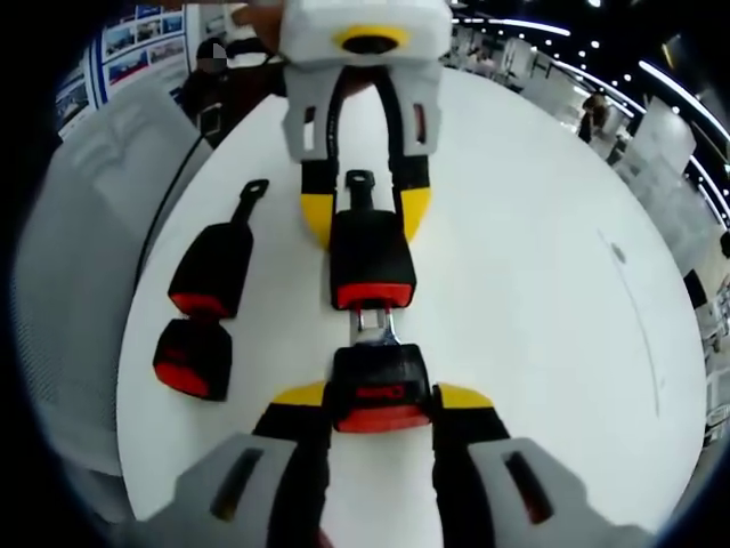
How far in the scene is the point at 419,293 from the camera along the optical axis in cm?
16.7

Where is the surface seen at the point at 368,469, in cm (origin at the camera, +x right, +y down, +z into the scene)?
(-0.2, 10.6, 10.5)

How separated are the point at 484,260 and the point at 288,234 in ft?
0.537

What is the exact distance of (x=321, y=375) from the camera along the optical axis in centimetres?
13.3

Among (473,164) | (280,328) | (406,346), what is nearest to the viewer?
(406,346)

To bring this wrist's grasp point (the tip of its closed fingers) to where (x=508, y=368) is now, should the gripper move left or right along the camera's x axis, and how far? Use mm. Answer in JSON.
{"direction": "right", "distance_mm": 89}

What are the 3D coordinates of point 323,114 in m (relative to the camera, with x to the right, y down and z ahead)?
(-0.028, -0.094, 0.112)

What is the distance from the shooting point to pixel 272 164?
9.61 inches

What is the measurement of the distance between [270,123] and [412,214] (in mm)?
335

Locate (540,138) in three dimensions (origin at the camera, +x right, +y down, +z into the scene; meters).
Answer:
(0.419, -0.355, 0.421)

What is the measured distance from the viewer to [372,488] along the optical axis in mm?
98

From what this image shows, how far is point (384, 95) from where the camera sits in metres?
0.116

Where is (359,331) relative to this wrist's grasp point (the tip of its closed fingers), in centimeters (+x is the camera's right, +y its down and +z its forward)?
(-1.2, -3.1, 1.5)

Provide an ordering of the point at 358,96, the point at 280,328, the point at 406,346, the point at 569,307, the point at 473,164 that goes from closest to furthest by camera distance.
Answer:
the point at 406,346 < the point at 280,328 < the point at 569,307 < the point at 473,164 < the point at 358,96

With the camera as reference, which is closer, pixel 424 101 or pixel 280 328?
pixel 424 101

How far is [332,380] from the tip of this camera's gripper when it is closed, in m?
0.029

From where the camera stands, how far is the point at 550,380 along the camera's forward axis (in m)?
0.134

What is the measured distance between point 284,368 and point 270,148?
0.905 feet

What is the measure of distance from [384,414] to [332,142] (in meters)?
0.151

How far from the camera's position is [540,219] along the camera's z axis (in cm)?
22.9

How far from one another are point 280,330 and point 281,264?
0.052 meters

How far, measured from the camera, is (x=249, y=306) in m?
0.152

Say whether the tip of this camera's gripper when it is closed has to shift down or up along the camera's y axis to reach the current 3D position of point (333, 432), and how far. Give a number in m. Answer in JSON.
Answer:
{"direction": "down", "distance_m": 0.024}

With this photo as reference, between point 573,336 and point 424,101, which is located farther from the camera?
point 573,336

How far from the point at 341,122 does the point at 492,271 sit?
31.0 cm

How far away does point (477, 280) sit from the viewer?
0.578 ft
